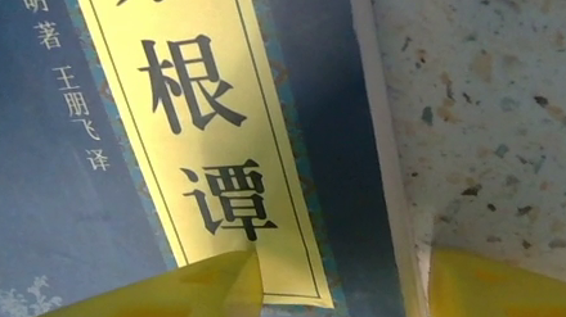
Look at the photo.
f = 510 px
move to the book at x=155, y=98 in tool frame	left 1.3 in, up 1.3 in and forward 0.3 in
